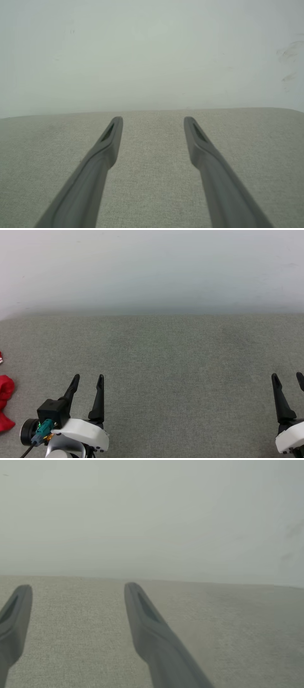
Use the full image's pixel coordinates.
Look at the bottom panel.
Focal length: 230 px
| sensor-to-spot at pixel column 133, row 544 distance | 64 cm |
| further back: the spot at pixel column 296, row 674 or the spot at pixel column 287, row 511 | The spot at pixel column 287, row 511 |
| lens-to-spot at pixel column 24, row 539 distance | 52 cm |
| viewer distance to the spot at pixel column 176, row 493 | 62 cm |
